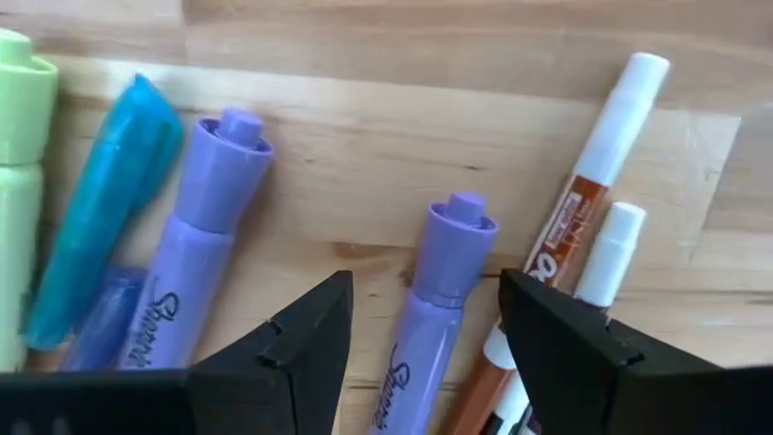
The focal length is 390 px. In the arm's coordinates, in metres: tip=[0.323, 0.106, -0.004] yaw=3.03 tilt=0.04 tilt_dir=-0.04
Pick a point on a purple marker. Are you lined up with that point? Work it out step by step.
Purple marker: pixel (446, 272)
Spot straight below the gripper: (430, 286)
Gap right in the image ≈ 0.003 m
Gap up in the image ≈ 0.007 m
Image right, in the arm's axes = (cos(yaw), sin(yaw)) = (cos(3.03), sin(3.03)) = (-0.994, 0.111)
Image up, in the arm's axes = (-sin(yaw), cos(yaw)) = (-0.111, -0.994)
Move = gap right · image right + gap up · image up = 0.003 · (-0.994, 0.111) + 0.007 · (-0.111, -0.994) = (-0.004, -0.007) m
Goal = tip + move = (0.323, 0.106) + (-0.004, -0.007) = (0.319, 0.099) m
Distance to move = √((-0.004)² + (-0.007)²) = 0.008 m
Lined up (within 0.02 m)? 0.008 < 0.02, so yes
